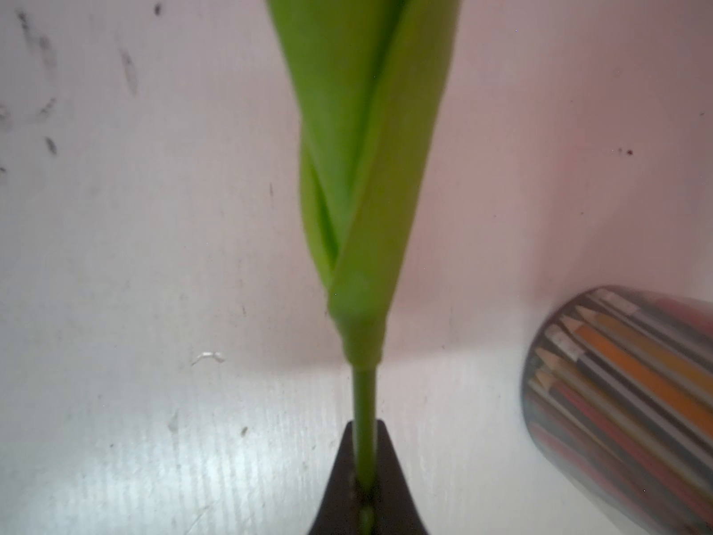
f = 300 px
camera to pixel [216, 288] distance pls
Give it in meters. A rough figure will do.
0.11 m
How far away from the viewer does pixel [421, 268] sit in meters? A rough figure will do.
0.12 m
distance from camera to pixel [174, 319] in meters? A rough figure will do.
0.11 m
